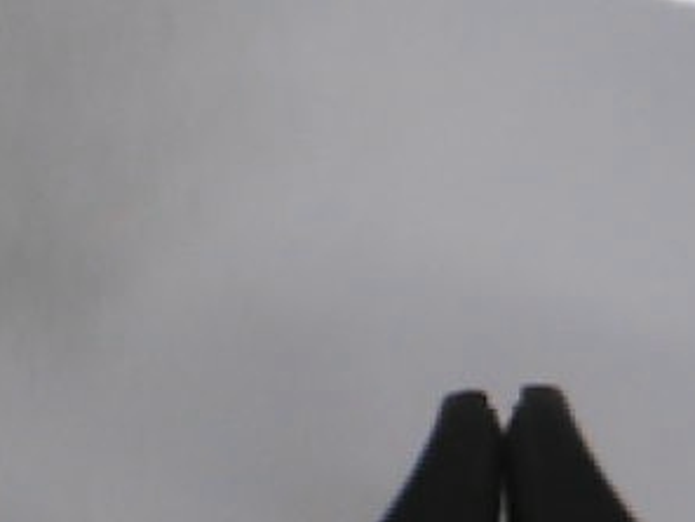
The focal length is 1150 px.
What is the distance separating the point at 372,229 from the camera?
20.1 cm

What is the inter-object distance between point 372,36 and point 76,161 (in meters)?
0.057

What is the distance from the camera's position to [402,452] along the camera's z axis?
193 millimetres

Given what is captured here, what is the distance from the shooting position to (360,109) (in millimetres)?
205

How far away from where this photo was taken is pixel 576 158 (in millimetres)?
196

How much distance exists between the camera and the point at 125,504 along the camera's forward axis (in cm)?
20.0

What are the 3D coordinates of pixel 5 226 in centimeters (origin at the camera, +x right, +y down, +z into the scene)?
(-5.9, -0.6, 21.3)

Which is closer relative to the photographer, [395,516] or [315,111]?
[395,516]

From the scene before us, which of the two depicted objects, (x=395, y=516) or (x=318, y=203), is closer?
(x=395, y=516)

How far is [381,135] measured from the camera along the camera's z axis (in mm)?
203

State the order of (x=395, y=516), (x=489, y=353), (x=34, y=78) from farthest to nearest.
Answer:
(x=34, y=78), (x=489, y=353), (x=395, y=516)

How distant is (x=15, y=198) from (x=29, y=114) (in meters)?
0.016

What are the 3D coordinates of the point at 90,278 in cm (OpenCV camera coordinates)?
(-4.4, 0.3, 20.8)

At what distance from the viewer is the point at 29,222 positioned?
21.2cm

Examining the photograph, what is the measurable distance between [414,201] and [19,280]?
0.069 m

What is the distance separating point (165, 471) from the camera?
0.656 feet

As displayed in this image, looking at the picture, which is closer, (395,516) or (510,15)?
(395,516)

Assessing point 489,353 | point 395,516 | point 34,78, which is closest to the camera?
point 395,516

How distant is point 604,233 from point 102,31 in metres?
0.099

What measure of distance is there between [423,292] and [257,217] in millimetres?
32

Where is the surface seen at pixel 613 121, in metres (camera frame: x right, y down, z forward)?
(0.046, -0.024, 0.196)

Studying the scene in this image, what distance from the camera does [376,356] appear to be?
19.7 centimetres
